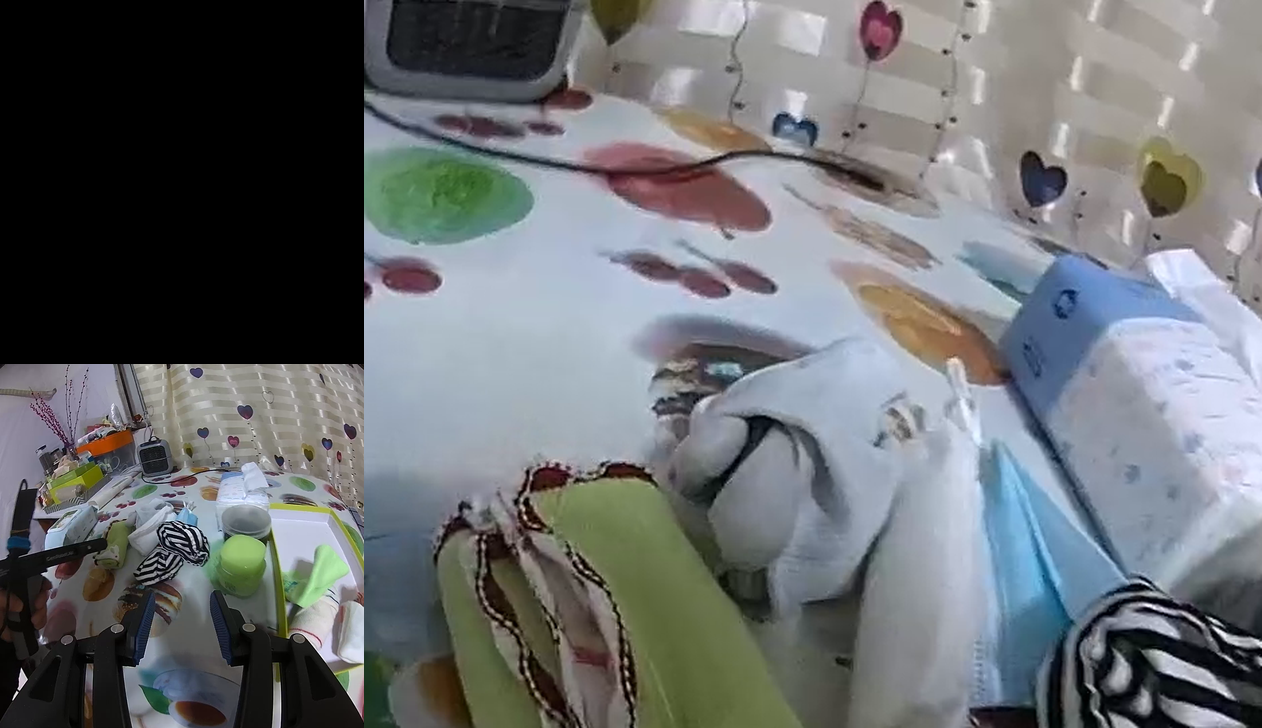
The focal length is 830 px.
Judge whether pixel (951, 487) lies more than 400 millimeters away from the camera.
No
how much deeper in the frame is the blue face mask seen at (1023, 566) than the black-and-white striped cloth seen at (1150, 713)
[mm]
43 millimeters
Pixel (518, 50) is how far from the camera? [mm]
414 millimeters
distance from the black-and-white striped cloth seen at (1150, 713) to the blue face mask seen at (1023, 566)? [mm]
56 millimeters
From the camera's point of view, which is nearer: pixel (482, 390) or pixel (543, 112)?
Pixel (482, 390)
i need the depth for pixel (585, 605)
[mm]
135 millimeters
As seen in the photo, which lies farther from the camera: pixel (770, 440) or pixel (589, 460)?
Pixel (589, 460)
